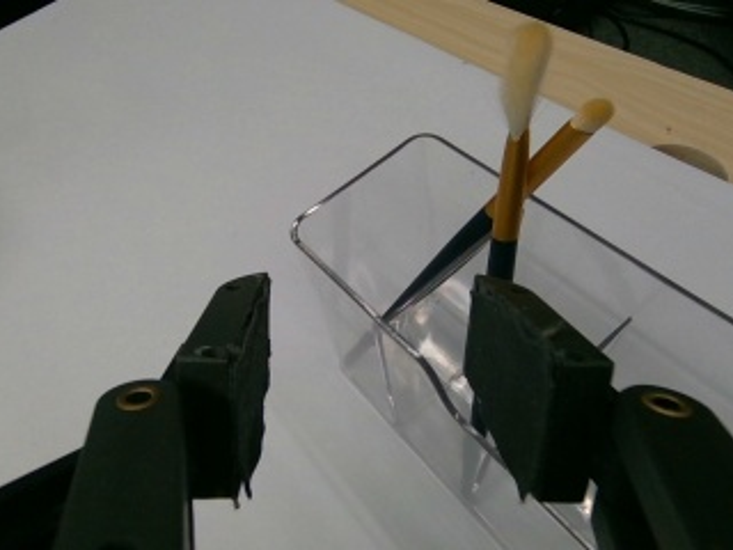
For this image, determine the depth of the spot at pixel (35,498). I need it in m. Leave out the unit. 0.058
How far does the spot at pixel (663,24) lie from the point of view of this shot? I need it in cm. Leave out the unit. 148.9
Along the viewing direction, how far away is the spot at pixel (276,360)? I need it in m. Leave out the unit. 0.239
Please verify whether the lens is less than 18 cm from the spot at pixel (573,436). Yes
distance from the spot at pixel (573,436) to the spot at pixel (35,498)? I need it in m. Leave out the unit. 0.073
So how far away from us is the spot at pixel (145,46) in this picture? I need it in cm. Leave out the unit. 42.4
